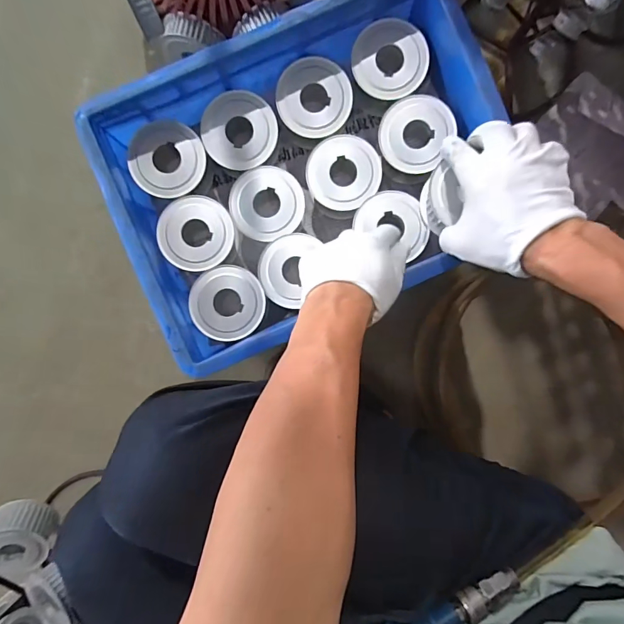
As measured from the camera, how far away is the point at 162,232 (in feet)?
1.45

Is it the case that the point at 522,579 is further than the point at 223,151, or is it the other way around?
the point at 223,151

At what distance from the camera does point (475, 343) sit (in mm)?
690

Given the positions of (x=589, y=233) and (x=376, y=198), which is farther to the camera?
(x=376, y=198)

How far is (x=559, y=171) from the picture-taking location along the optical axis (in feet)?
1.10

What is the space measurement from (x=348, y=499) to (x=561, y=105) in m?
0.76

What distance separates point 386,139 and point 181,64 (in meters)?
0.23

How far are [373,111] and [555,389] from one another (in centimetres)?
55.5

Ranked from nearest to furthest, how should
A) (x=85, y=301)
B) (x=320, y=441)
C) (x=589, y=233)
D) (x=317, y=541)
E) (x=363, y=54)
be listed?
(x=317, y=541), (x=320, y=441), (x=589, y=233), (x=363, y=54), (x=85, y=301)

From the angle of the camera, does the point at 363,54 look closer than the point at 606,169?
Yes

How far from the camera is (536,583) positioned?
321 mm

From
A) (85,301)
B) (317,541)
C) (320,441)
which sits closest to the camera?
(317,541)

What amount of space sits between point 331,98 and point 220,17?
0.788 ft

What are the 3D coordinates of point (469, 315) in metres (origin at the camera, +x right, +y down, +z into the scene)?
(0.276, 0.006, 0.690)

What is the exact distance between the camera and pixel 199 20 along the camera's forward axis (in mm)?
535

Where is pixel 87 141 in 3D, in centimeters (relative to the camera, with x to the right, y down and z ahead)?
(-22.6, -17.2, 39.6)

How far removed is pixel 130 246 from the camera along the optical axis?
15.62 inches

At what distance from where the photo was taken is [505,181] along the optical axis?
324 millimetres

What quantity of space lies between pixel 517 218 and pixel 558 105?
20.36 inches

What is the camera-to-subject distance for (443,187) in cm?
39.2

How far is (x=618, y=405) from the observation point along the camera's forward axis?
0.69 meters

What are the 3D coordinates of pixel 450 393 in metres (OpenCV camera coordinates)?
(0.235, 0.138, 0.668)

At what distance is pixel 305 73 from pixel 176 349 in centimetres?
33.0
